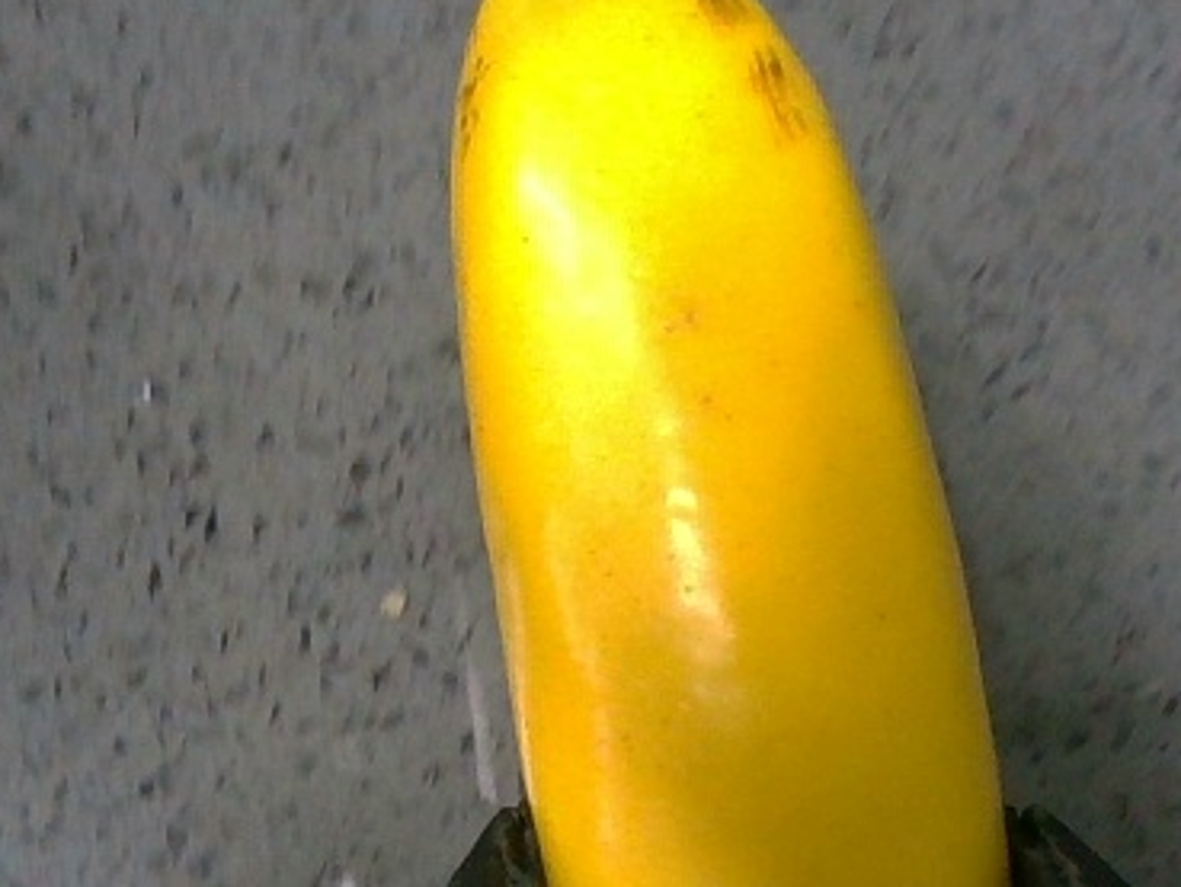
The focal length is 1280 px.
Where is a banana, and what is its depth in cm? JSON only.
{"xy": [744, 680], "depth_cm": 8.1}
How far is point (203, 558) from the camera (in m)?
0.13
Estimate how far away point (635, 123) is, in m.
0.09
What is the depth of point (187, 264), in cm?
14.0
